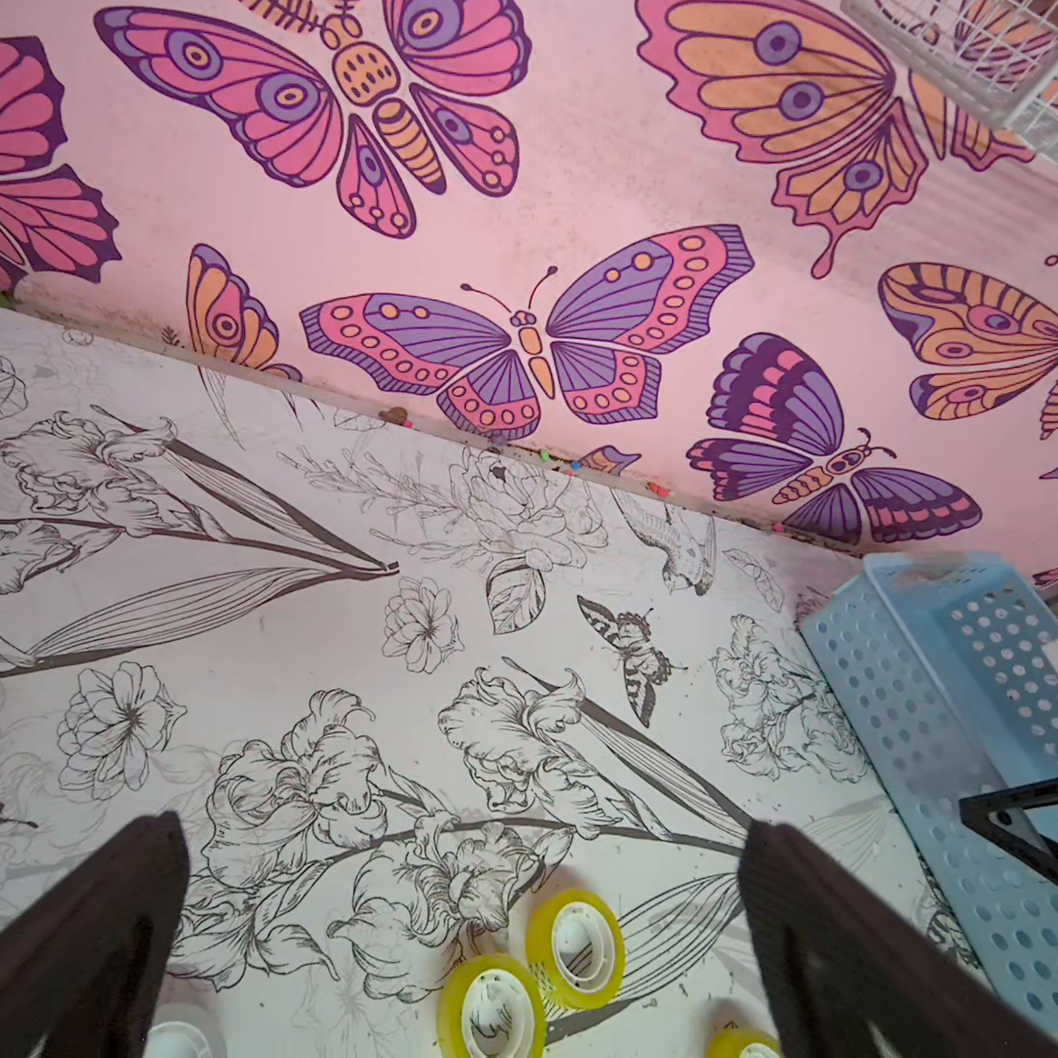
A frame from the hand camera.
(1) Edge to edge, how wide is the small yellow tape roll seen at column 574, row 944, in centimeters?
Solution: 4.9 centimeters
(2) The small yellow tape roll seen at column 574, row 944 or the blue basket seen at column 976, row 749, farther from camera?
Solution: The blue basket
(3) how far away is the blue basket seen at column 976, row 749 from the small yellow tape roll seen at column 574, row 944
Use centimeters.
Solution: 29.4 centimeters
